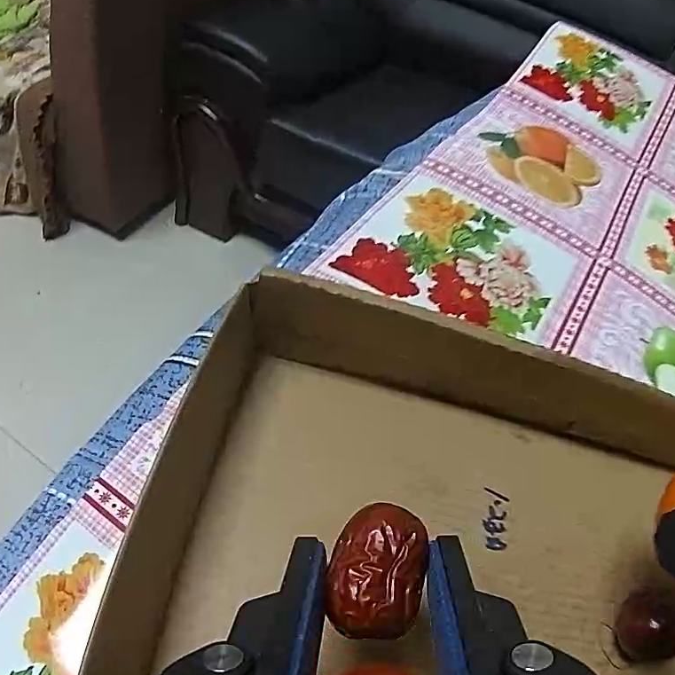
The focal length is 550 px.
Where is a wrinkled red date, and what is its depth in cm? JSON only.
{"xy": [377, 585], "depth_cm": 11.1}
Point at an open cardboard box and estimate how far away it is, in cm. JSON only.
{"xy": [402, 336], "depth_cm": 18.4}
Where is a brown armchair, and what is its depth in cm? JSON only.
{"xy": [190, 9], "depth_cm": 89.5}
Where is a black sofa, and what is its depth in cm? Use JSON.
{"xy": [490, 9], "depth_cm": 103.8}
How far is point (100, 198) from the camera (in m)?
1.133
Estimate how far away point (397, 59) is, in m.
1.139
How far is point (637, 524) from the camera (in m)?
0.194
